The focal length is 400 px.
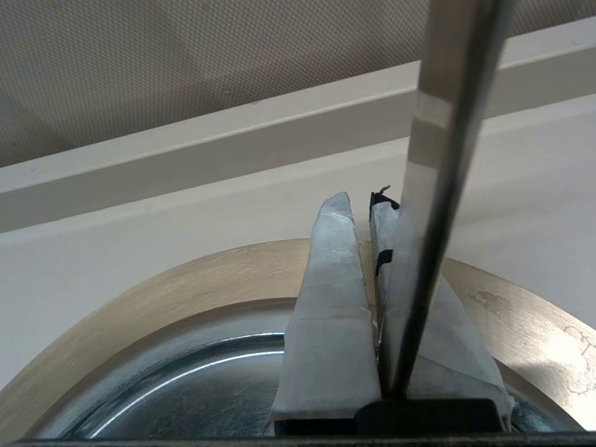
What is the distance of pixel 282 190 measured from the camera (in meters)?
0.171

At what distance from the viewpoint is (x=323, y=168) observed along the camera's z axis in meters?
0.171

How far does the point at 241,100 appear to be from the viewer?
0.176m

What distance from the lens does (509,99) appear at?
0.154 metres

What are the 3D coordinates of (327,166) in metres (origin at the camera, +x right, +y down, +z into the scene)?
(0.013, -0.024, 0.170)

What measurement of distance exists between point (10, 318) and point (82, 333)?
0.143 feet

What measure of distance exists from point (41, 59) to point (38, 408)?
122 millimetres

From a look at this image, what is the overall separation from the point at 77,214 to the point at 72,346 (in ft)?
0.208

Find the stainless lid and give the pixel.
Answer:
(178,385)

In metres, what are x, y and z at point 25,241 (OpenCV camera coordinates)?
(-0.122, 0.008, 0.188)

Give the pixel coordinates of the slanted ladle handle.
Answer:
(452,124)

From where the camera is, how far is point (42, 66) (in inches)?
5.86

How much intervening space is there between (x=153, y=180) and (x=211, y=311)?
0.065 meters

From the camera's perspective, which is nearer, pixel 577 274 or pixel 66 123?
pixel 577 274

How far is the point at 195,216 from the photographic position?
17.5cm

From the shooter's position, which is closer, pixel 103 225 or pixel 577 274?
pixel 577 274

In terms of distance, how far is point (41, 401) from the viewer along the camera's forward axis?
0.478ft

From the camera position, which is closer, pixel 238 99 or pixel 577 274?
pixel 577 274

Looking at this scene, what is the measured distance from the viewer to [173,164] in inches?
6.60
